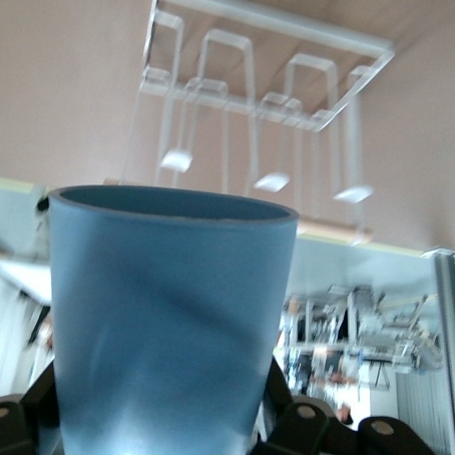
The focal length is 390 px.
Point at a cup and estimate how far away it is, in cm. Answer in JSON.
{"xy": [168, 316], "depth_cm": 10.8}
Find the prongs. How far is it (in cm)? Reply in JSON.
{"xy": [253, 138], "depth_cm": 52.1}
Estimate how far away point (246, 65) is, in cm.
39.9
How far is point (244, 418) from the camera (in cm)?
12.8
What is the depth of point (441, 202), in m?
0.66
